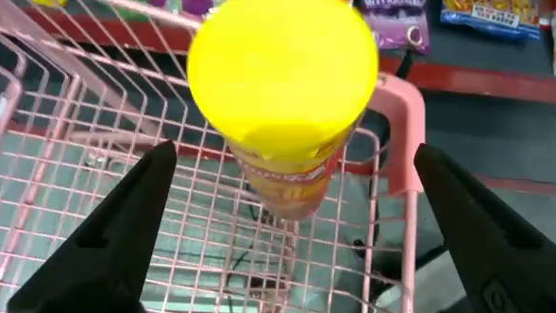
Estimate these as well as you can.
<question>Let me know the depth of the surface at (242, 54). Measure in centimeters. Digits only.</question>
<answer>11.5</answer>
<question>Is the surface at (514, 46) more in the foreground than the surface at (249, 72)? Answer yes or no.</question>
<answer>No.</answer>
<question>how far away is the surface at (454, 60) from the camera in this shot
Measure in centimeters. Digits only.</question>
<answer>47.9</answer>
<question>Which one is more distant from the lens: the surface at (408, 23) or the surface at (209, 59)?</question>
<answer>surface at (408, 23)</answer>
<question>Quick one: depth of the surface at (294, 72), in centimeters? Digits only.</question>
<answer>11.4</answer>
<question>What distance is there between the surface at (408, 23) and the surface at (454, 60), in centimeters? Digits only.</question>
<answer>9.3</answer>
